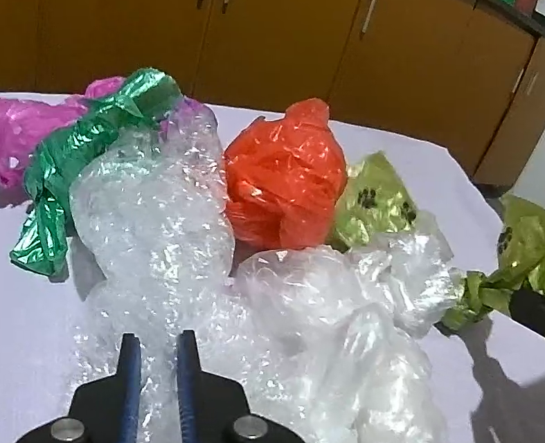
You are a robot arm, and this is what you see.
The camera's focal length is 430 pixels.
Estimate the camera's range to the bubble wrap at (155, 212). [m]
=> The photo places the bubble wrap at (155, 212) at a depth of 0.149 metres.
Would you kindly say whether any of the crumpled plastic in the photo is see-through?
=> Yes, some of the crumpled plastic is see-through.
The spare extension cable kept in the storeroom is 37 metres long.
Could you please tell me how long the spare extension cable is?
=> The spare extension cable is 37 metres long.
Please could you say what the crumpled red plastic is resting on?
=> The crumpled red plastic is resting on the table.
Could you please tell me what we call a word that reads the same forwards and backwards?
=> A palindrome
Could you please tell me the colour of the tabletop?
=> Pale lavender or white
Report the depth value at point (129, 93). [m]
=> Looking through the camera, point (129, 93) is about 0.196 metres away.
